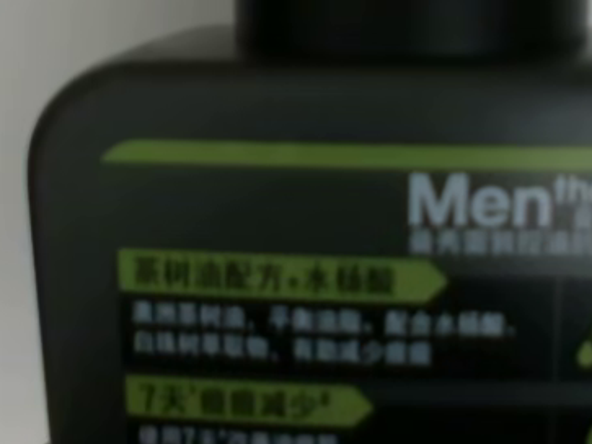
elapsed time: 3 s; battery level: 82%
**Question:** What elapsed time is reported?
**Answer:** 3 s

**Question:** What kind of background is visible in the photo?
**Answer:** A plain, light greyish background

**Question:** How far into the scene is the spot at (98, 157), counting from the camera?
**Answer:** About 0.079 m.

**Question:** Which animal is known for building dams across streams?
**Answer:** The beaver

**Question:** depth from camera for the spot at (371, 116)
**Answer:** About 0.075 m.

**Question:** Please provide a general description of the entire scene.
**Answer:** The photo is a blurry close-up of a dark bottle with rounded shoulders and a black top, set against a plain greyish background. Its label has green bands and pale text, including the word "Men" and several lines of Chinese characters.

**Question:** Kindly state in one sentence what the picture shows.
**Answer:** The picture shows a blurred close-up view of a dark bottle with a green-accented label bearing Chinese text.

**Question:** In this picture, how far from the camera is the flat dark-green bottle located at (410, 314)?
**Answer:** About 0.078 m.

